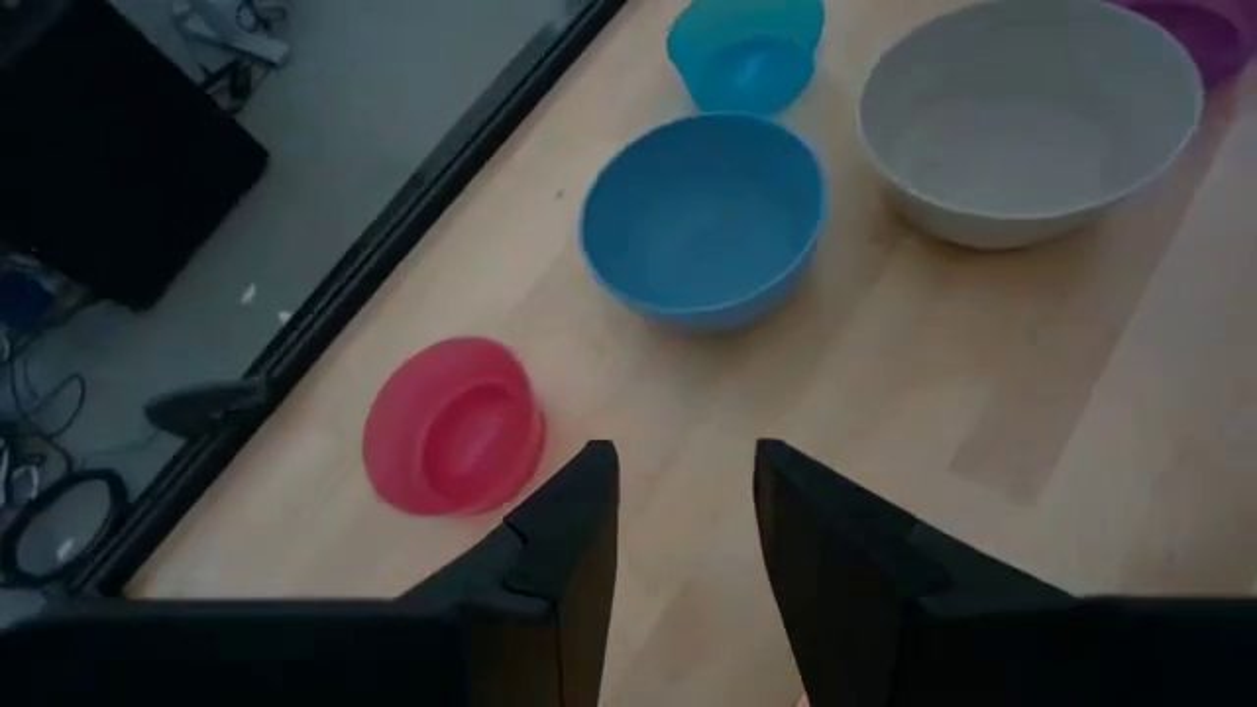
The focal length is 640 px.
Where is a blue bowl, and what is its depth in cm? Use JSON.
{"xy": [704, 203], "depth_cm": 42.3}
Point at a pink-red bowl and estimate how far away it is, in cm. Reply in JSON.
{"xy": [456, 423], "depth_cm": 43.7}
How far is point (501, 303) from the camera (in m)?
0.482
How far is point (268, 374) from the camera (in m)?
0.495
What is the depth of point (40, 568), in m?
1.499
